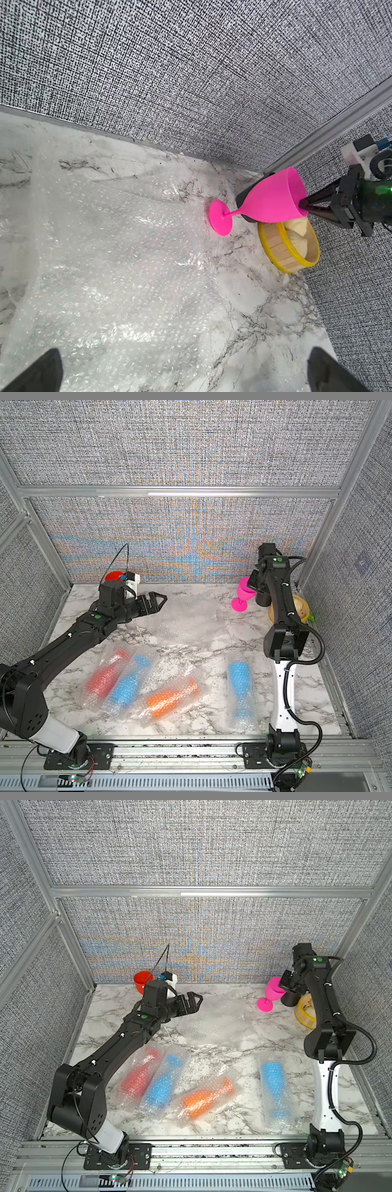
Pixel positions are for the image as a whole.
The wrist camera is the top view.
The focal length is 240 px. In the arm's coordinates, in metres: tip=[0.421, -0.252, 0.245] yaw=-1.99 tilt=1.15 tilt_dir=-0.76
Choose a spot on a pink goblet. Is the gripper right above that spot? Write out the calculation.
Pink goblet: pixel (272, 198)
Where the gripper would land: (45, 378)
Gap right in the image ≈ 0.263 m
Gap up in the image ≈ 0.247 m
Image right, in the arm's axes = (cos(yaw), sin(yaw)) = (cos(-1.99), sin(-1.99)) = (-0.407, -0.913)
Image up, in the arm's axes = (-sin(yaw), cos(yaw)) = (0.913, -0.407)
Move = gap right · image right + gap up · image up = 0.263 · (-0.407, -0.913) + 0.247 · (0.913, -0.407) = (0.118, -0.341) m
New position = tip + move = (0.421, -0.252) + (0.118, -0.341) = (0.539, -0.593) m
Length of the move = √(0.118² + (-0.341)²) = 0.361 m
Lined up (within 0.02 m)? 0.361 ≥ 0.02, so no
